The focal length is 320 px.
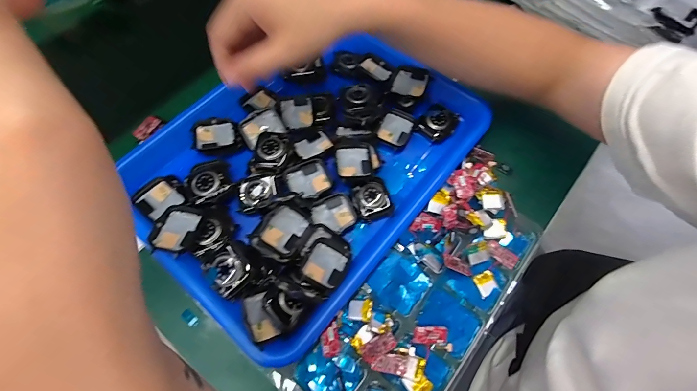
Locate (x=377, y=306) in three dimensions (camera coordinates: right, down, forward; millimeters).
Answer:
(26, 100, 288)

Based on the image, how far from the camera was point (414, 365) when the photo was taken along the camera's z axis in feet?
0.884

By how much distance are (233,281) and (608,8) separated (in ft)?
1.589

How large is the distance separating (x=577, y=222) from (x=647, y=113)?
19.73 inches

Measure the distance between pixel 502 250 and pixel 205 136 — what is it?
0.318 metres

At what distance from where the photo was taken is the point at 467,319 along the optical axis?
0.947 feet

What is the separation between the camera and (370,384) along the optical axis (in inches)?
10.63

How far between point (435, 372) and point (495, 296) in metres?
0.087

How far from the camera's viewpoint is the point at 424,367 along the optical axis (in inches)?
10.64

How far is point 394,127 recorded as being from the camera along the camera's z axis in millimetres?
349

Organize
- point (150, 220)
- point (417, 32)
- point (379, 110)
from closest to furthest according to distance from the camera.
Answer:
1. point (417, 32)
2. point (150, 220)
3. point (379, 110)

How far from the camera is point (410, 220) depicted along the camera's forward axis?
0.311 meters

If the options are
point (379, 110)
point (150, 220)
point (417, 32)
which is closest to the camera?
point (417, 32)

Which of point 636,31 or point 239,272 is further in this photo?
point 636,31

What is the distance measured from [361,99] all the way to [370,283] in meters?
0.183

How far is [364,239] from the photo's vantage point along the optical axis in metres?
0.304

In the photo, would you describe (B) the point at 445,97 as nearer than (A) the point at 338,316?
No

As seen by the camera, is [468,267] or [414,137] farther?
[414,137]

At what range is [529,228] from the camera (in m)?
0.318

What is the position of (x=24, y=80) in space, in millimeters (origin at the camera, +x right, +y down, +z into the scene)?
(-70, -25, 70)

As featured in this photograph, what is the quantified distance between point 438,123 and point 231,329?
277 millimetres

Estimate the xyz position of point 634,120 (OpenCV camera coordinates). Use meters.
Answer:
(0.204, -0.053, 0.230)

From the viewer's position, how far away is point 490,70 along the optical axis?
29.4cm
